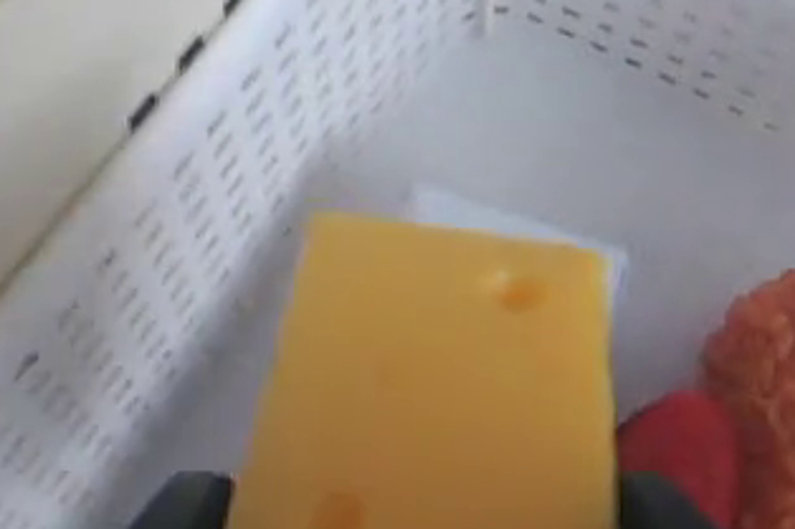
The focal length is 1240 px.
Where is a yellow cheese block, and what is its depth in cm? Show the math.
Position in the image: (431, 421)
Opposite edges: (237, 477), (617, 521)
Apparent span = √((617 − 237)² + (521 − 477)²) = 383 px
Real span ≈ 3.3 cm
Distance = focal length × real span / apparent span = 1240 × 3.3 / 383 = 10.7 cm
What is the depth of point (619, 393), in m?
0.26
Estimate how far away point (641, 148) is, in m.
0.29
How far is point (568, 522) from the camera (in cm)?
10.5
